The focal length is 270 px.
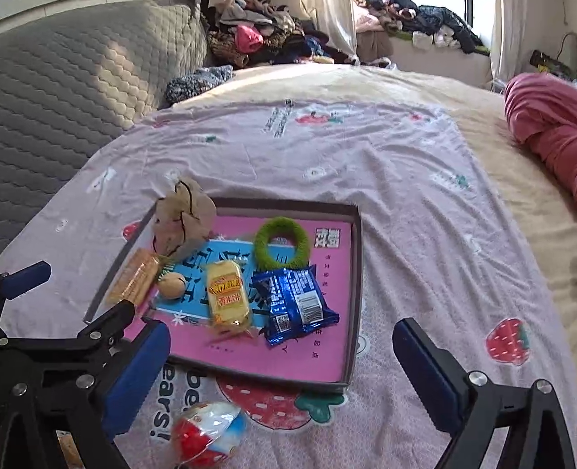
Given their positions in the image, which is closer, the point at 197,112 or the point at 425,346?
the point at 425,346

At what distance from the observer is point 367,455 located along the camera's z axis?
163 millimetres

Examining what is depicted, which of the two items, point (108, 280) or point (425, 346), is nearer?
point (425, 346)

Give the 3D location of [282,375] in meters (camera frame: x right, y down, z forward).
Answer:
(-0.006, 0.129, 0.227)

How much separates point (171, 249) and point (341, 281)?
216mm

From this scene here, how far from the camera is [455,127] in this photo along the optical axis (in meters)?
0.568

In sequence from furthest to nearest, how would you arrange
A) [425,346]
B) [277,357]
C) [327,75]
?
[327,75] → [277,357] → [425,346]

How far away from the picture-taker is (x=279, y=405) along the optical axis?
0.207 m

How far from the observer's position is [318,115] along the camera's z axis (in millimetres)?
642

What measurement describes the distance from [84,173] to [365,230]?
2.187ft

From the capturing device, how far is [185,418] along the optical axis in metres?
0.160

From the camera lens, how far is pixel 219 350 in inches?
9.79

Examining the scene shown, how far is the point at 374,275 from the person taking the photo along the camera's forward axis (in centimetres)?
29.8

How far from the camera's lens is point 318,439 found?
0.180m

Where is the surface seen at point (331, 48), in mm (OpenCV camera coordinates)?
(324, -1380, 1674)

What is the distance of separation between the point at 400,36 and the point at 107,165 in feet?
8.299

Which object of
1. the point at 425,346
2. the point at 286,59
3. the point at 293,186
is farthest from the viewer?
the point at 286,59

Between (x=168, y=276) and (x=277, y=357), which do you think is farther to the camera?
(x=168, y=276)

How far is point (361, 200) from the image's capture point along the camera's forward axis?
0.384 m

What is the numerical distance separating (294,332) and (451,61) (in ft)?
9.220

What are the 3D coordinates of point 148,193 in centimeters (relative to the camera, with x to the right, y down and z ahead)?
(-25.8, -7.8, 45.7)

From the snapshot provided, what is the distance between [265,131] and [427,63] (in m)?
2.357
